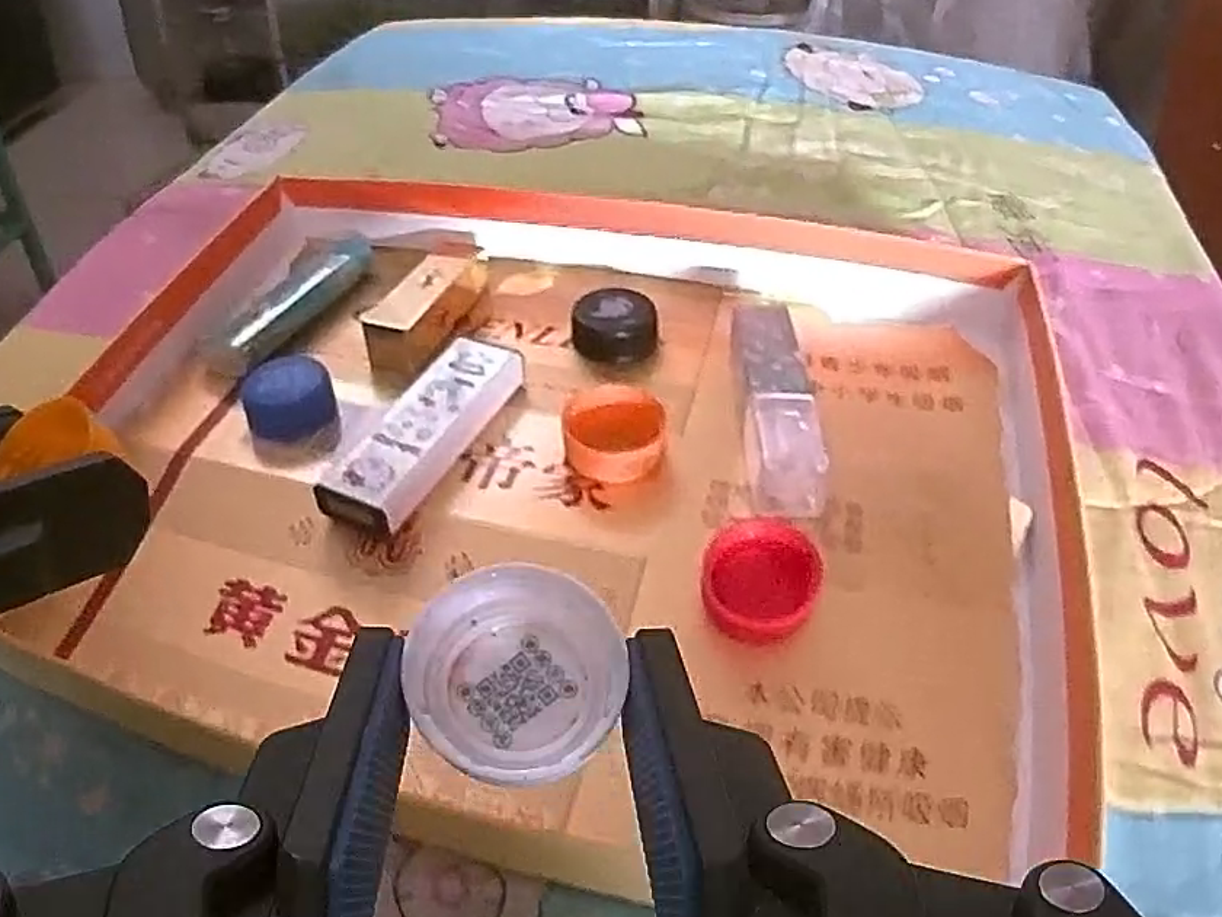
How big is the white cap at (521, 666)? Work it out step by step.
Physical span ≈ 3.0 cm
Edges: (437, 751), (594, 594)
Apparent span = √((594 − 437)² + (751 − 594)²) = 222 px
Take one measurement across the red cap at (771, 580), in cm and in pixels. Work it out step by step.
Physical span ≈ 3.1 cm
Edges: (701, 580), (822, 580)
Apparent span = 822 − 701 = 121 px
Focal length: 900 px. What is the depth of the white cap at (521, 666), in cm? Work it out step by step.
Distance from the camera = focal length × physical span / apparent span = 900 × 3.0 / 222 = 12.2 cm
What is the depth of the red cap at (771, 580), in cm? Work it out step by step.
Distance from the camera = focal length × physical span / apparent span = 900 × 3.1 / 121 = 23.1 cm
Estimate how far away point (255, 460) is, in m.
0.27
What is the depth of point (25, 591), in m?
0.11
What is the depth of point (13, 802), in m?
0.19
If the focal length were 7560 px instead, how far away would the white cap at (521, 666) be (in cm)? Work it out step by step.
Distance from the camera = focal length × physical span / apparent span = 7560 × 3.0 / 222 = 102.2 cm
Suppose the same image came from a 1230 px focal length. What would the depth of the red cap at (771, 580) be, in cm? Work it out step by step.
Distance from the camera = focal length × physical span / apparent span = 1230 × 3.1 / 121 = 31.5 cm
